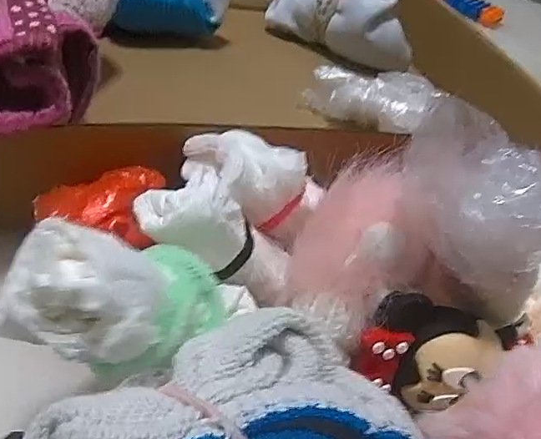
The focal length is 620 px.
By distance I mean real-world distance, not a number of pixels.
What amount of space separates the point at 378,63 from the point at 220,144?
208mm

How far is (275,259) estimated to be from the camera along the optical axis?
18.3 centimetres

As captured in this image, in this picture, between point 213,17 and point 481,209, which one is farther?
point 213,17

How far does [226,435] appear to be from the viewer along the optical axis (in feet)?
0.358

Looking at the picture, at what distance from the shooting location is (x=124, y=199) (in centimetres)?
18.0

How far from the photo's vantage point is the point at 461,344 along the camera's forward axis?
0.170 metres

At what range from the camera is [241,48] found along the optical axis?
1.189ft

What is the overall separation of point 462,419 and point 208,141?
110mm

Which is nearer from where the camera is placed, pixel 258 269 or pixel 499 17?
pixel 258 269

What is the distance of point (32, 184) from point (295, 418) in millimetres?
131

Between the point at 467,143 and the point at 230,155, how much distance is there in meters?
0.069

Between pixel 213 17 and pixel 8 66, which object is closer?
pixel 8 66

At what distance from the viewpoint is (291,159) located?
19.1 cm

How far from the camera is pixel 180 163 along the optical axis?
0.680 feet

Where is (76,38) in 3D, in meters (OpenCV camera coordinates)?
(-0.069, -0.068, 0.216)

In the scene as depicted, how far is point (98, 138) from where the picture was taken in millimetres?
196

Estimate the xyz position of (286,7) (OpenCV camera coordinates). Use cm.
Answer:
(1.1, -13.4, 37.9)
